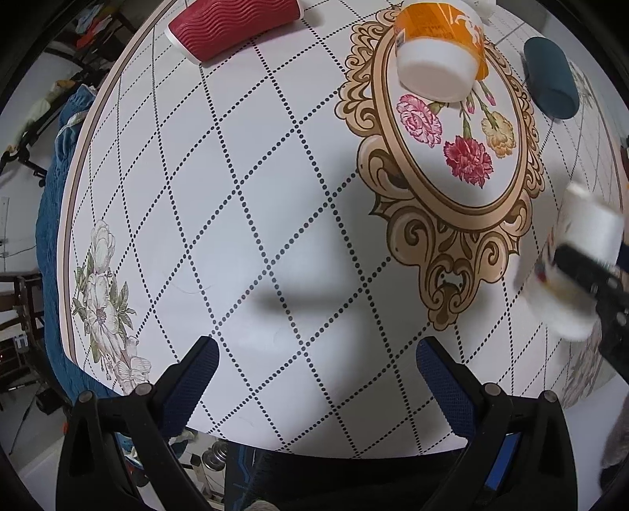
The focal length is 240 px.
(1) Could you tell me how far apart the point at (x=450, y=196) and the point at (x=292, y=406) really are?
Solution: 218 mm.
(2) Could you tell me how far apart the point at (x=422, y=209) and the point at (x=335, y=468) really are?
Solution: 259 mm.
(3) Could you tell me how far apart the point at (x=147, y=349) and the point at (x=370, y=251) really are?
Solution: 228 mm.
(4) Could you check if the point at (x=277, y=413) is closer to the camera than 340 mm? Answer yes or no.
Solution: Yes.
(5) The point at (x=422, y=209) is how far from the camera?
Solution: 167 mm.
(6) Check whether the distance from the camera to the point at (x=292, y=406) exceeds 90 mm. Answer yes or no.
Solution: Yes.
